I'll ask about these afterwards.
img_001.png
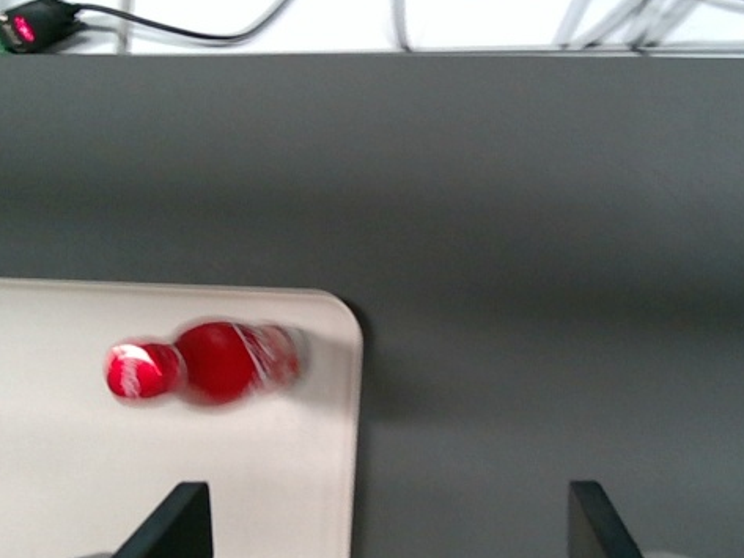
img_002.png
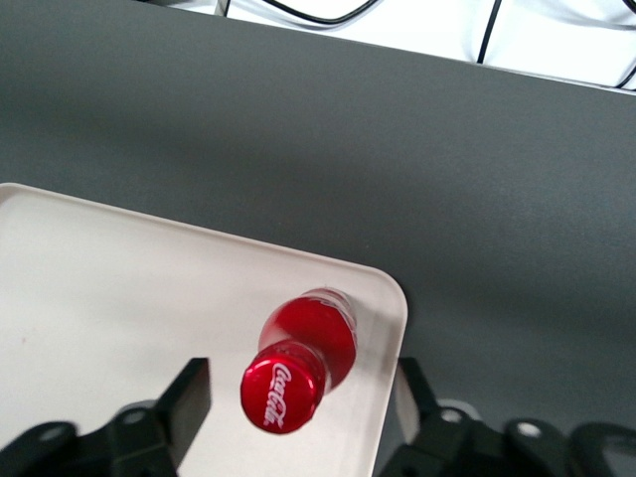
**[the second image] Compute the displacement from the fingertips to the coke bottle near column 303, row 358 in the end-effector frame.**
0.1 inches right, 0.6 inches up and 0.9 inches back

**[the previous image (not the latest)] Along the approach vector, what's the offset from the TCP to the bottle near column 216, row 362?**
about 6.3 inches

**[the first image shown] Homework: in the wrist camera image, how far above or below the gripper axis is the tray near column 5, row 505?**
6.0 inches down

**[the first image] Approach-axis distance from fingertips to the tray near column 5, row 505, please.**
about 11.1 inches

